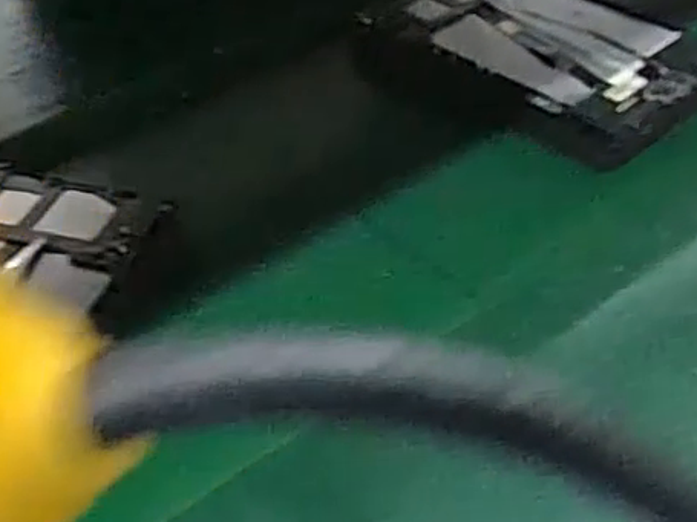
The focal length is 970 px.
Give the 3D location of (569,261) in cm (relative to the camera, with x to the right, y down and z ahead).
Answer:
(12.2, 0.0, 53.8)

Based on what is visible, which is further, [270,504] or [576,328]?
[576,328]

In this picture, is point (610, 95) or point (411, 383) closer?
point (411, 383)

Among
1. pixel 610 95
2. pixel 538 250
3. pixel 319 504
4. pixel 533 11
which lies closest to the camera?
pixel 319 504

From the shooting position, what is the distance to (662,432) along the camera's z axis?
453mm

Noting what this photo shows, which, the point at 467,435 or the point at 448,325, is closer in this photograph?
the point at 467,435

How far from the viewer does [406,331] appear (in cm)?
51.6

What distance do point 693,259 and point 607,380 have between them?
0.10 meters

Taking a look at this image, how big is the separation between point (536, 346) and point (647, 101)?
20.3 cm

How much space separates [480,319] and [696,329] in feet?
0.36

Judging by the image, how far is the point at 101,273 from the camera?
534 mm

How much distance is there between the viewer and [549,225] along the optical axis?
0.56 metres

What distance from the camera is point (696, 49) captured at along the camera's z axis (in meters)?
0.65

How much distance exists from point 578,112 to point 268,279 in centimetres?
22.8

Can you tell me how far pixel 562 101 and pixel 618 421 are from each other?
24.3 cm

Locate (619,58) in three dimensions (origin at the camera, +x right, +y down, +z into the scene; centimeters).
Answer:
(18.2, -13.6, 65.4)

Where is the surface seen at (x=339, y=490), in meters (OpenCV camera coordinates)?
(-0.004, 0.104, 0.437)

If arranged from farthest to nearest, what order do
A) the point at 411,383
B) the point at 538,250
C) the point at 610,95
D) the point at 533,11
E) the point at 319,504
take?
the point at 533,11
the point at 610,95
the point at 538,250
the point at 411,383
the point at 319,504

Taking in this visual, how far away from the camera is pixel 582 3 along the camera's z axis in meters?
0.71

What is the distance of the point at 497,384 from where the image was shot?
1.579 ft

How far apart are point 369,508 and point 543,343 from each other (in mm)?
135

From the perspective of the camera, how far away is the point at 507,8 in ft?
2.34

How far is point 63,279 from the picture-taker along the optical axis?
1.754 ft
